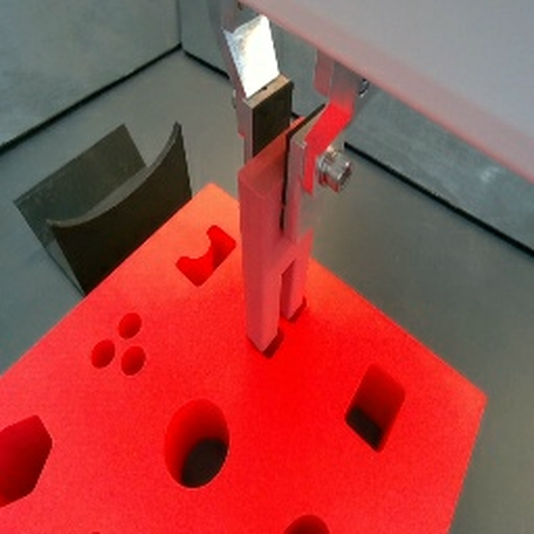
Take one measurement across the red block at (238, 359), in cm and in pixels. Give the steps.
Actual size ~ 25.5 cm
Endpoints: (21, 359), (439, 359)
Size in the image = 439 - 21 = 418 px
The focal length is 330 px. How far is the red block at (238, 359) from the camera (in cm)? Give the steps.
Depth = focal length * actual size / size in the image = 330 * 25.5 / 418 = 20.1 cm
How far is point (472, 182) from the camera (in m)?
0.317
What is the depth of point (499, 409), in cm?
23.3
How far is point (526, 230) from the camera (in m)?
0.298
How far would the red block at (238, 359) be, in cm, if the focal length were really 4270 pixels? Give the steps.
Depth = focal length * actual size / size in the image = 4270 * 25.5 / 418 = 260.5 cm
